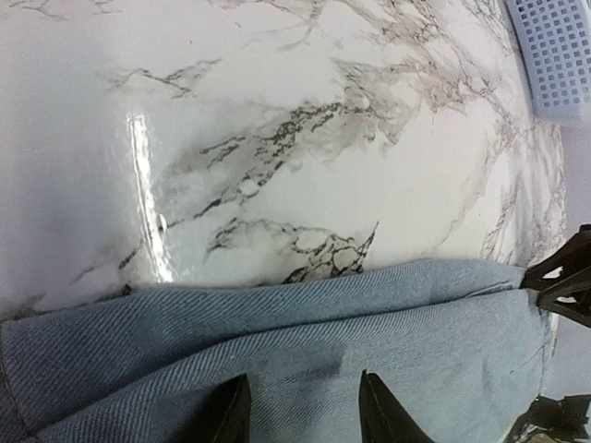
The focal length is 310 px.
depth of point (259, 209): 9.9 cm
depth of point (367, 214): 12.8 cm
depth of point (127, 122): 7.5 cm
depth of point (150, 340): 7.8 cm
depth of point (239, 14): 9.0 cm
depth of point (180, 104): 8.3 cm
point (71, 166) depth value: 6.7 cm
